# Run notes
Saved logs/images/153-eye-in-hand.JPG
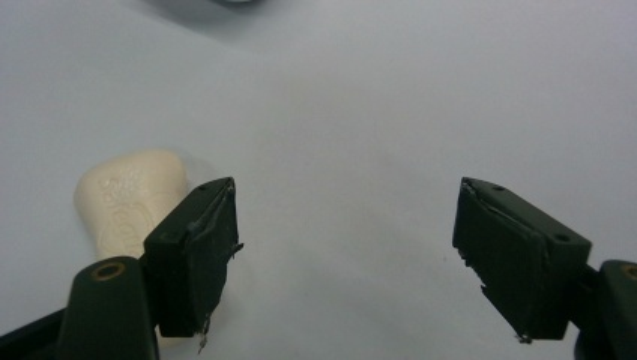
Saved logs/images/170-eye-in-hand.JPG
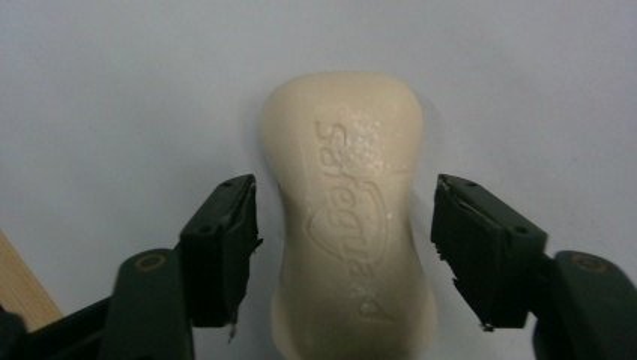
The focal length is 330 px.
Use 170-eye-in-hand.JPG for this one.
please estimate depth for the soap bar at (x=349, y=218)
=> The camera is 78 mm from the soap bar at (x=349, y=218).
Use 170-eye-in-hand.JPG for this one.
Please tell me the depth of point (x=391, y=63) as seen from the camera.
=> I'd say 124 mm.
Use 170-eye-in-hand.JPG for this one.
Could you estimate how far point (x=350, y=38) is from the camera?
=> The depth is 124 mm.
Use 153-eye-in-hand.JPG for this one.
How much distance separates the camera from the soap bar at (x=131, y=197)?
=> 143 mm.
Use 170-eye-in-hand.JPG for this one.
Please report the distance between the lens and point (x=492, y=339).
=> Looks like 123 mm.
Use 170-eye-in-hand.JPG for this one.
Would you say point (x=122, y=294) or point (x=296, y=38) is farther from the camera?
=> The farther one is point (x=296, y=38).
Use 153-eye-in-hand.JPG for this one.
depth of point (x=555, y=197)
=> Around 195 mm.
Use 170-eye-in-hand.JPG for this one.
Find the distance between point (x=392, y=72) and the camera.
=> 124 mm, roughly.
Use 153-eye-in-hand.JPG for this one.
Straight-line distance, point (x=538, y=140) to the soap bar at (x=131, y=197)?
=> About 239 mm, straight-line.
